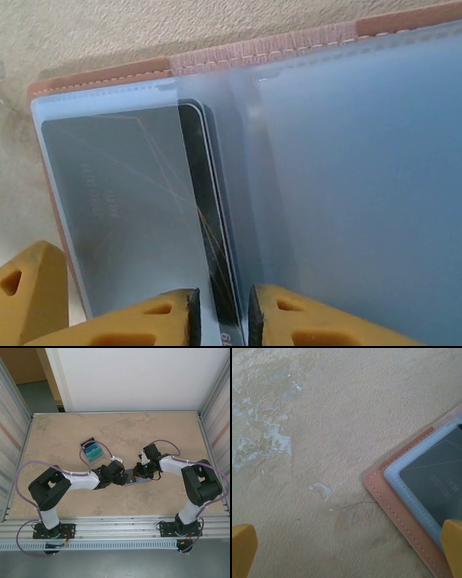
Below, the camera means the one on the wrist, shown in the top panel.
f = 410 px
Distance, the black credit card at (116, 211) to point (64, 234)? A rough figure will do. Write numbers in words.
twenty-seven millimetres
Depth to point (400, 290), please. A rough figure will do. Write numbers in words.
eighty-five millimetres
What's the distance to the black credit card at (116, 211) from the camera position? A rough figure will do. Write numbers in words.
one hundred eight millimetres
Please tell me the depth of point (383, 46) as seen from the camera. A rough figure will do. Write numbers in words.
seventy-three millimetres
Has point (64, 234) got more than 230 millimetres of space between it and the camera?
no
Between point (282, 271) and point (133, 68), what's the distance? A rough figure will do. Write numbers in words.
sixty-three millimetres
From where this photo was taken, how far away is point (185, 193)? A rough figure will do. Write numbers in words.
ninety-five millimetres
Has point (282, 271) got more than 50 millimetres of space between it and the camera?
yes
